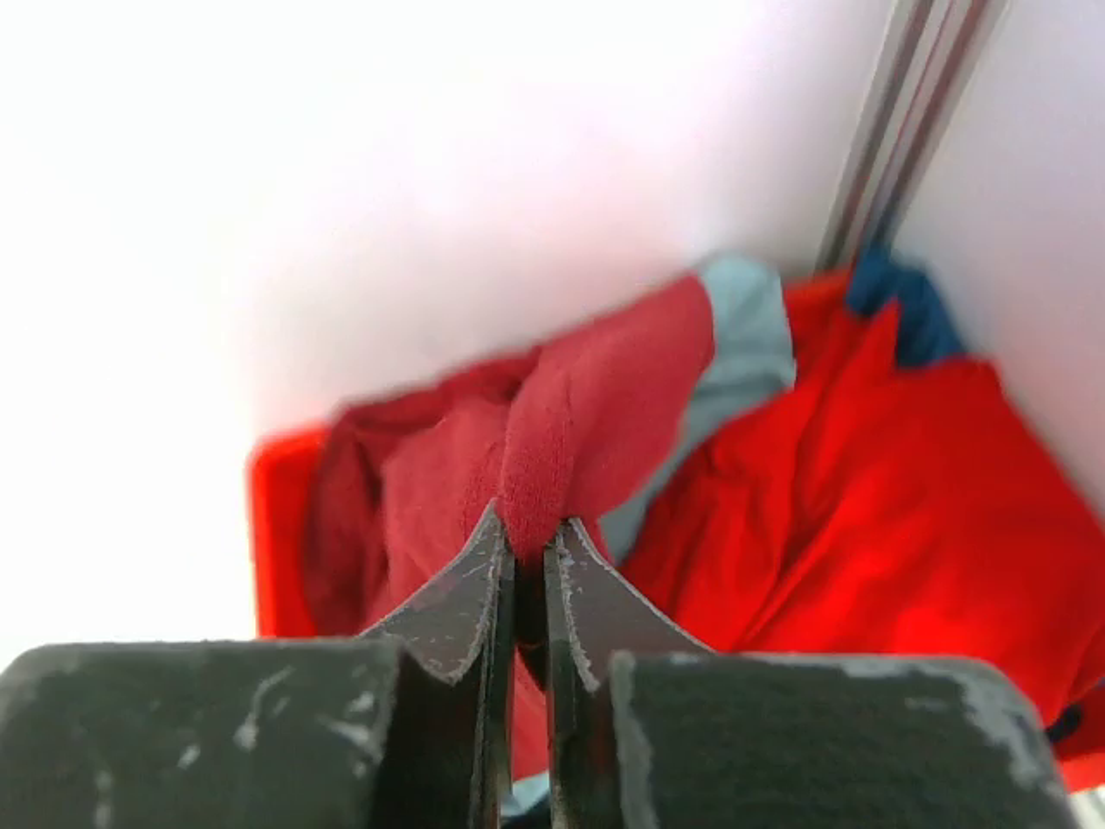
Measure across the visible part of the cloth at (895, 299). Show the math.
Real size: about 8.5 cm
Edges: (860, 257), (946, 359)
Apparent size = sqrt((946 - 860)^2 + (359 - 257)^2) = 133 px
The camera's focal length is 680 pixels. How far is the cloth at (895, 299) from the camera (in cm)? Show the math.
Distance = focal length * real size / apparent size = 680 * 8.5 / 133 = 43.5 cm
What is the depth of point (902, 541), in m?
0.331
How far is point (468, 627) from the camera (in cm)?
7.9
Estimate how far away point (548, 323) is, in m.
0.433
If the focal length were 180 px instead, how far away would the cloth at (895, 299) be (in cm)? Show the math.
Distance = focal length * real size / apparent size = 180 * 8.5 / 133 = 11.5 cm
